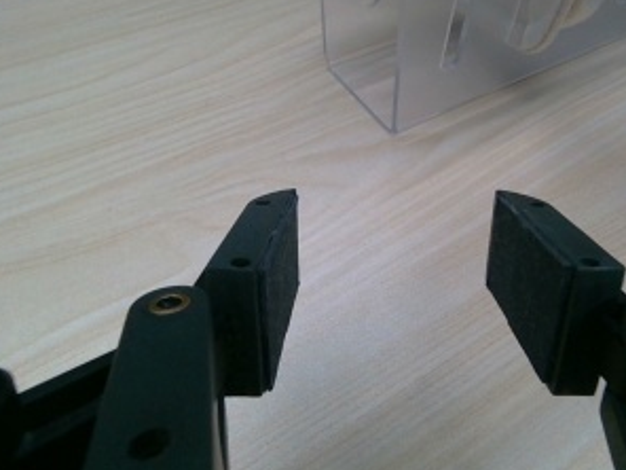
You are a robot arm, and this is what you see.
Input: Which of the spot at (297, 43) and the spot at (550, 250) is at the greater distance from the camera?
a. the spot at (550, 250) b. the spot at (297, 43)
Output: b. the spot at (297, 43)
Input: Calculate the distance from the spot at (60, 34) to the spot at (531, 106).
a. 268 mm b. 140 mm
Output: a. 268 mm
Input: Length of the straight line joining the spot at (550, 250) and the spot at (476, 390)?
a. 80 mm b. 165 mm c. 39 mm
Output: a. 80 mm
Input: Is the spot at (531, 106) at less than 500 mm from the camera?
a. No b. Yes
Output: b. Yes
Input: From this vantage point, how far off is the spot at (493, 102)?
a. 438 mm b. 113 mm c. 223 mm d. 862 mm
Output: c. 223 mm
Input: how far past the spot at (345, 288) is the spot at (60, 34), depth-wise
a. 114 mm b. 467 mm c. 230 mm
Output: a. 114 mm
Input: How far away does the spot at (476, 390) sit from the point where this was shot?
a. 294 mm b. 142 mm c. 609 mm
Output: b. 142 mm
